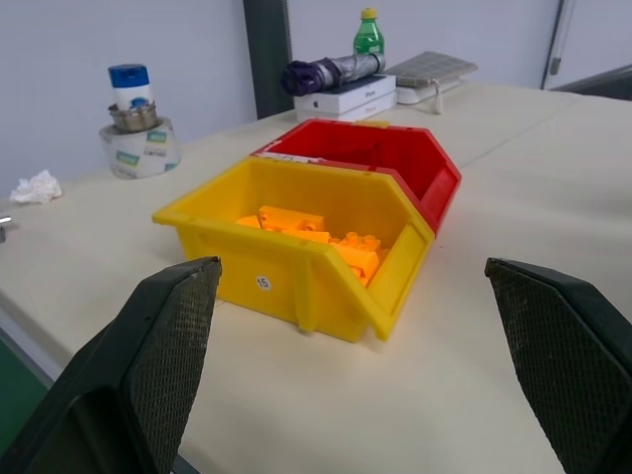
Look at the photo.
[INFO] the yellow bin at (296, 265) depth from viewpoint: 240mm
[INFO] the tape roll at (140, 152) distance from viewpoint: 517mm
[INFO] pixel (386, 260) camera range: 268mm
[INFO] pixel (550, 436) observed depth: 76mm
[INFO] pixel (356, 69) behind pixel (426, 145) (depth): 298mm
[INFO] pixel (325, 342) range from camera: 257mm
